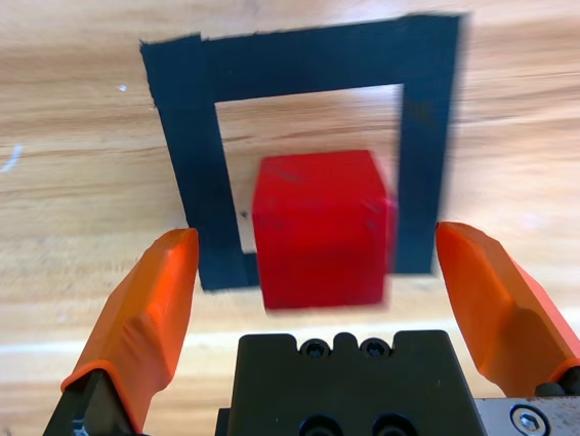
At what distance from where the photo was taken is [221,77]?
133 millimetres

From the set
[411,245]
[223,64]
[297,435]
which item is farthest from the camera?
[411,245]

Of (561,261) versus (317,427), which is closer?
(317,427)

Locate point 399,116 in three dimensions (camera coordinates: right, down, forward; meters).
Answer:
(0.038, -0.035, 0.139)

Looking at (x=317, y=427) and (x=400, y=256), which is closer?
(x=317, y=427)

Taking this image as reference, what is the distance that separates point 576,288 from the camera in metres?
0.177

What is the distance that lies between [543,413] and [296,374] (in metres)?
0.044

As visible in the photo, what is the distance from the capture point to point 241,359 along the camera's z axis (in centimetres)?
7.6

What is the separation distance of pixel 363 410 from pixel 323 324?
0.125 meters

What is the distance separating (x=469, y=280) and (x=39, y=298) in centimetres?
18.0

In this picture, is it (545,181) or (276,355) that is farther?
(545,181)

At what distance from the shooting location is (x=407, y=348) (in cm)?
7.7

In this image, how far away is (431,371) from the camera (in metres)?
0.072

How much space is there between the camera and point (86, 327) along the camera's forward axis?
0.192 metres

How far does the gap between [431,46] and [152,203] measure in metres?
0.114

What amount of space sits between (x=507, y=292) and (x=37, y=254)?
0.176m

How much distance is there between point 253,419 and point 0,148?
141 mm

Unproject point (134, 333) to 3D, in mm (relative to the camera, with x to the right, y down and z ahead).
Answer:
(-35, 26, 92)

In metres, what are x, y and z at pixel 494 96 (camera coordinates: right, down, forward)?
(0.069, -0.041, 0.135)

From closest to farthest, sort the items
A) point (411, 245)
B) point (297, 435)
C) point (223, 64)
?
point (297, 435), point (223, 64), point (411, 245)

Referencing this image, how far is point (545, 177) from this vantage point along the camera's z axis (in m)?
0.150

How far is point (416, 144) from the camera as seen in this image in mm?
144

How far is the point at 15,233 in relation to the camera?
0.165 metres
